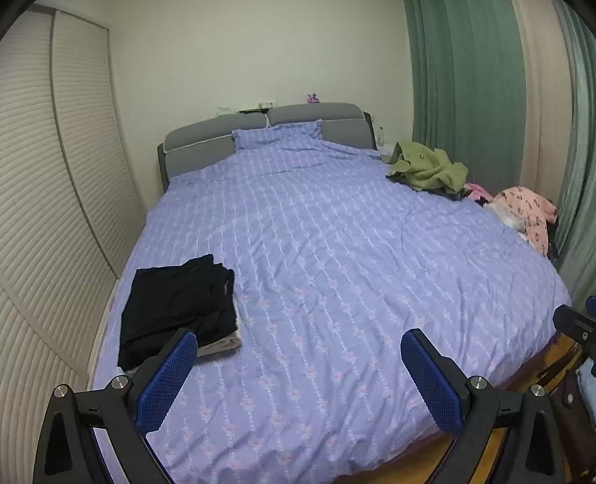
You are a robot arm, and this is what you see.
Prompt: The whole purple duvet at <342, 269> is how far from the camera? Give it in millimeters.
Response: Approx. 715mm

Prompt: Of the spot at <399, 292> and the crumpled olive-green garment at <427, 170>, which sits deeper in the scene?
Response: The crumpled olive-green garment at <427, 170>

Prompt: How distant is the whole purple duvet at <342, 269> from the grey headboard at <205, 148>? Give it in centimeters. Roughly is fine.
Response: Approx. 161cm

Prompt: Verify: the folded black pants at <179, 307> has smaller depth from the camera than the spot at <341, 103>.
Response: Yes

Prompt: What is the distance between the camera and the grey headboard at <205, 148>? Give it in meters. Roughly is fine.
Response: Approx. 1.79m

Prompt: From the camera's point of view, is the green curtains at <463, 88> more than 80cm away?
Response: Yes

